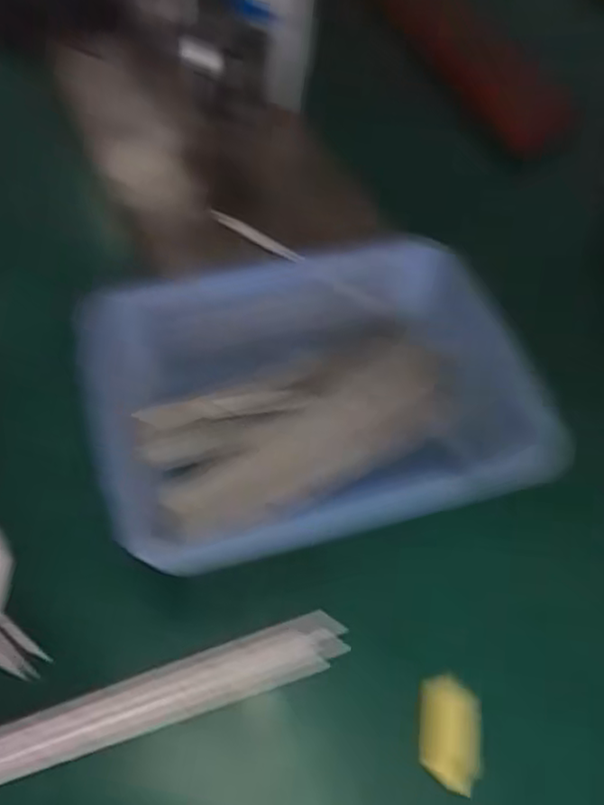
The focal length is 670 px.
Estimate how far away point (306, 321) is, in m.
0.48
